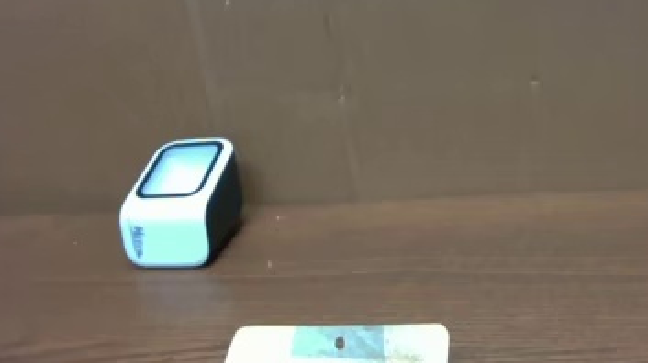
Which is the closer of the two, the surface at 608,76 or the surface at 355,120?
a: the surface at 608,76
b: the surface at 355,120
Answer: a: the surface at 608,76
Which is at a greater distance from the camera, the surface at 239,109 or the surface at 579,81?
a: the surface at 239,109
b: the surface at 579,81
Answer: a: the surface at 239,109
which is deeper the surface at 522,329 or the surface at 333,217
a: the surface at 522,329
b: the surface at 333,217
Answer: b: the surface at 333,217
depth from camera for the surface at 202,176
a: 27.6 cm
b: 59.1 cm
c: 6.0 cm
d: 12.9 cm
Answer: b: 59.1 cm
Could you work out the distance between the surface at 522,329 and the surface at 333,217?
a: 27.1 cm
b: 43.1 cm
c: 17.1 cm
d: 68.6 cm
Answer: a: 27.1 cm
